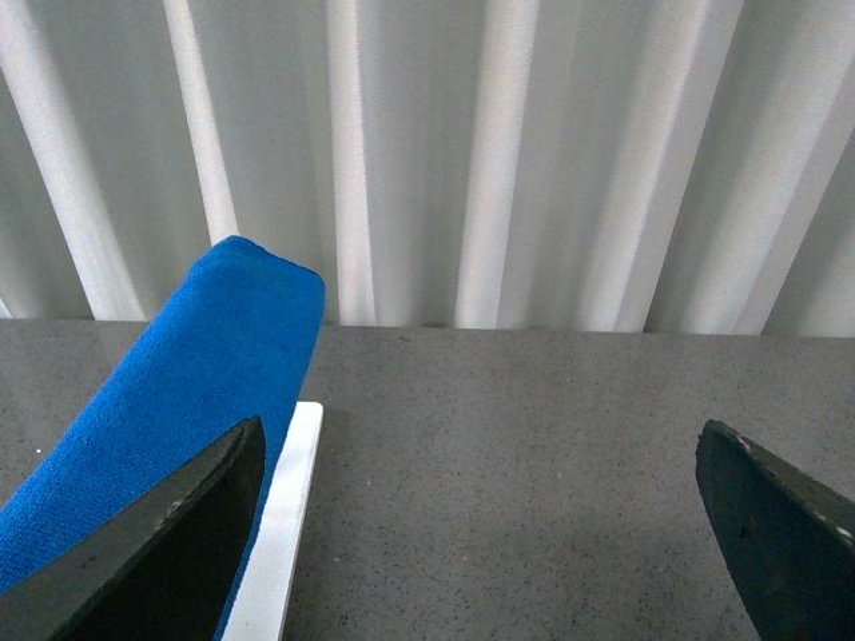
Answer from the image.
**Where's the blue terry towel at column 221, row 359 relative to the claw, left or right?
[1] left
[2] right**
1

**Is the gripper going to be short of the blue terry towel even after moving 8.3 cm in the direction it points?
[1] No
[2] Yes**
2

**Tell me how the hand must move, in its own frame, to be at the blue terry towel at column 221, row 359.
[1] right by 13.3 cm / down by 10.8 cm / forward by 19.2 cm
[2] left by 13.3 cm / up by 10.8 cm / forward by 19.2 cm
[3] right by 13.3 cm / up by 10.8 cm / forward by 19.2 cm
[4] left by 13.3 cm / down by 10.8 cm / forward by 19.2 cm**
4

